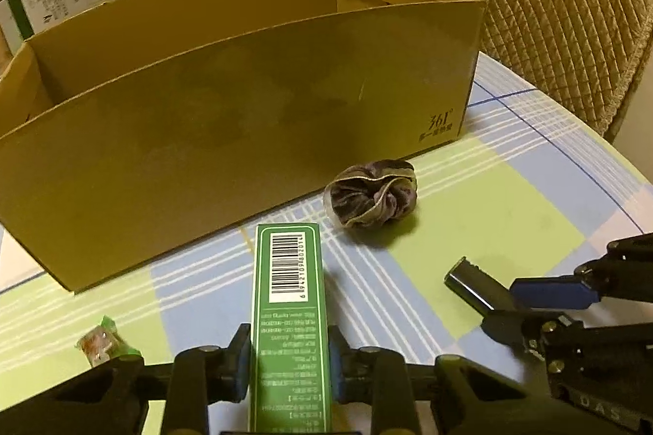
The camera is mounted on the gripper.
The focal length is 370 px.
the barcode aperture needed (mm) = 16
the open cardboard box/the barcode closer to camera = barcode
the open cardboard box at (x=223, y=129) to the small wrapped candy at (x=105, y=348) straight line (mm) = 141
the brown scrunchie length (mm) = 59
